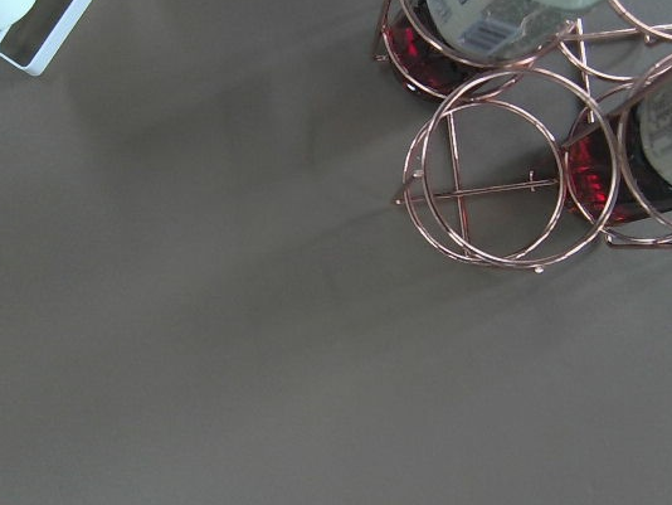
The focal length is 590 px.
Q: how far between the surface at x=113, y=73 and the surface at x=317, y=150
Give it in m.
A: 0.14m.
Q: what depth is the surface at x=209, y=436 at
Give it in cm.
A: 37cm.
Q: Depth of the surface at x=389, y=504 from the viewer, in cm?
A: 37cm.
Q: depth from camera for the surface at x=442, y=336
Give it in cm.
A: 37cm.
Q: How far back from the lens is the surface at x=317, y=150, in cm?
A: 37cm.
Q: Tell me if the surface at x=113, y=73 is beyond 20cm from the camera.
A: Yes.
